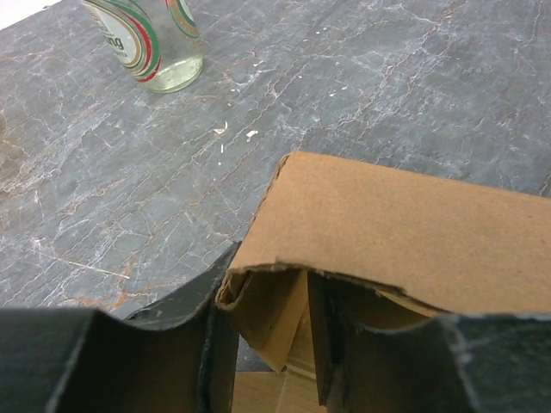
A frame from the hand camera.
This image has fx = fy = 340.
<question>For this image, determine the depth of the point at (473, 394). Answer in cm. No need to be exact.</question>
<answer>3 centimeters</answer>
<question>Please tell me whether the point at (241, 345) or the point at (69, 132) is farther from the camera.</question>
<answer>The point at (69, 132)</answer>
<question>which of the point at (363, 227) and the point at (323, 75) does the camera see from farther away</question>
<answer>The point at (323, 75)</answer>
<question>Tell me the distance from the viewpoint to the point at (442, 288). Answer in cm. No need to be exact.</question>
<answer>7 centimeters</answer>
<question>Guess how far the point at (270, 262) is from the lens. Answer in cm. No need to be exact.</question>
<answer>8 centimeters</answer>
